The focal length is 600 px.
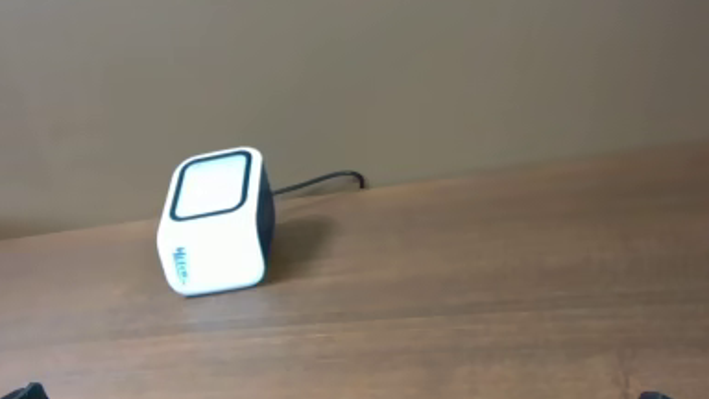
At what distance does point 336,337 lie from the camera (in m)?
0.43

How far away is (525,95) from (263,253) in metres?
0.30

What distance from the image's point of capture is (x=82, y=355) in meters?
0.48

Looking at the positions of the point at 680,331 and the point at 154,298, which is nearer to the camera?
the point at 680,331

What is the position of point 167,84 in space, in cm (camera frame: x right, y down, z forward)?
(-19.9, -12.3, 63.1)

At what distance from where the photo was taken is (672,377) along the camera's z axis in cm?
33.8

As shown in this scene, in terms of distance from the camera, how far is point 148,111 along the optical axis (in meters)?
0.65

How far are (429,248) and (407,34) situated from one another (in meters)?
0.21

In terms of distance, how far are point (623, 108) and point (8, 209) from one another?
71.7cm

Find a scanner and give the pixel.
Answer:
(216, 220)

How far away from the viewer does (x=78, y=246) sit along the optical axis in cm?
68.1

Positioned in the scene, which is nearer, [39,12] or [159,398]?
[159,398]

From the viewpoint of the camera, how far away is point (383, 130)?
0.62 metres

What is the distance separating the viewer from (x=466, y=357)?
1.270ft

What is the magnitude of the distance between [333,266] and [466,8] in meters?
0.27

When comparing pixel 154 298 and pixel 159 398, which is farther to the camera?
pixel 154 298

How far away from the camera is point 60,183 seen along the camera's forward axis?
2.321 ft

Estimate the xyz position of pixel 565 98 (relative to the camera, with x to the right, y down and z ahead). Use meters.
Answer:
(0.206, -0.098, 0.588)
